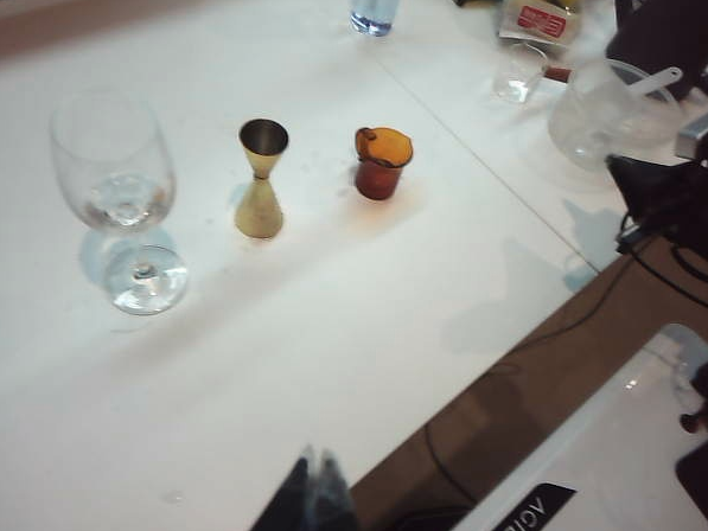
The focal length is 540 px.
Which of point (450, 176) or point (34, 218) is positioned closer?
point (34, 218)

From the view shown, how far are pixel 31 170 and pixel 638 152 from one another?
71.4 centimetres

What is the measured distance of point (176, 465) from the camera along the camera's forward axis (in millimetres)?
440

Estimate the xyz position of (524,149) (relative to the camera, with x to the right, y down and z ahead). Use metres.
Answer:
(0.227, -0.154, 0.712)

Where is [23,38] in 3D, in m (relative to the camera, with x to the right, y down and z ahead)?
(-0.391, -0.269, 0.645)

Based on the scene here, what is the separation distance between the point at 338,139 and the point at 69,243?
31.6 cm

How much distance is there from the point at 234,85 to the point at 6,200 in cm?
28.3

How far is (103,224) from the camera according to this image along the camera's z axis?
1.341 ft

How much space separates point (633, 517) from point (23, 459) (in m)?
0.516

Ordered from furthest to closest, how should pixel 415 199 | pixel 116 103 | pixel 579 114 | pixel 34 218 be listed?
pixel 579 114 > pixel 415 199 > pixel 34 218 > pixel 116 103

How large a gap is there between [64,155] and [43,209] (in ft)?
0.675

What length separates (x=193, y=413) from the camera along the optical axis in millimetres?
464

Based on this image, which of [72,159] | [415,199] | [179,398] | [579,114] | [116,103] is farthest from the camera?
[579,114]

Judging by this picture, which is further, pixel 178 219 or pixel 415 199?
pixel 415 199

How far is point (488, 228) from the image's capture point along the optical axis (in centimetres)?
63.0

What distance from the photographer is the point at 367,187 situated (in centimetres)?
61.1

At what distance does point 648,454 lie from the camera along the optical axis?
20.26 inches

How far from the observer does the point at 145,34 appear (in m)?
0.687

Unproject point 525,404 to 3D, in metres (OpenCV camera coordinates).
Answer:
(0.379, 0.307, 1.183)

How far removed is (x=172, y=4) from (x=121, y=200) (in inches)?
17.84

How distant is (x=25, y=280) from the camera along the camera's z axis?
49.6cm

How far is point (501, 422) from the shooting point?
115.1cm
